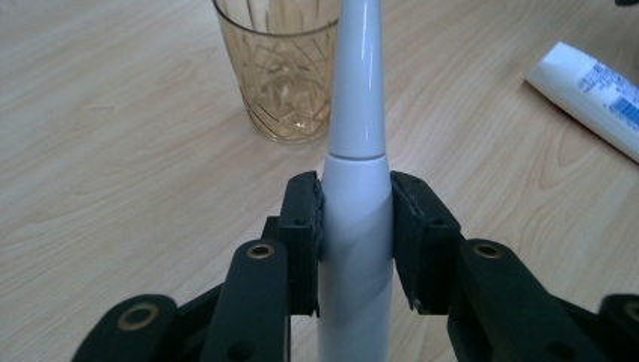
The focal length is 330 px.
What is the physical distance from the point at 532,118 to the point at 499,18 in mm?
121

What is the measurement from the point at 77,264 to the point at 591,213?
348mm

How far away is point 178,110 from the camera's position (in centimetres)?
25.8

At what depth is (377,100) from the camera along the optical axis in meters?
0.09

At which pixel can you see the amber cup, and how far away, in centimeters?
(282, 68), 18.4 centimeters

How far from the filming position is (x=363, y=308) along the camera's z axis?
9.5cm

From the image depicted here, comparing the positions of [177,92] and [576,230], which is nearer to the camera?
[576,230]

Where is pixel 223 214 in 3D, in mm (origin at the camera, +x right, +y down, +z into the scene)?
(-65, 23, 221)

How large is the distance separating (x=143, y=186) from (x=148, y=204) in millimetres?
15

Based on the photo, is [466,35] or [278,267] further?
[466,35]

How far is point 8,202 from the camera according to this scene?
0.22 m

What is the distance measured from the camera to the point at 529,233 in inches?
8.79

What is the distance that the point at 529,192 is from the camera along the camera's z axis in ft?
0.78

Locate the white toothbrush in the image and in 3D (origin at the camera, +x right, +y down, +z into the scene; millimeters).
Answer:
(357, 151), at (10, -8, 88)

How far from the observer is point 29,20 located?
0.30 metres

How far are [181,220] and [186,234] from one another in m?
0.01

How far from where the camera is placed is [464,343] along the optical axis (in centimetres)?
6.7

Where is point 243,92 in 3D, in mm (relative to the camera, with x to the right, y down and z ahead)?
(-51, -59, 217)

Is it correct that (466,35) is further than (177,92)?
Yes
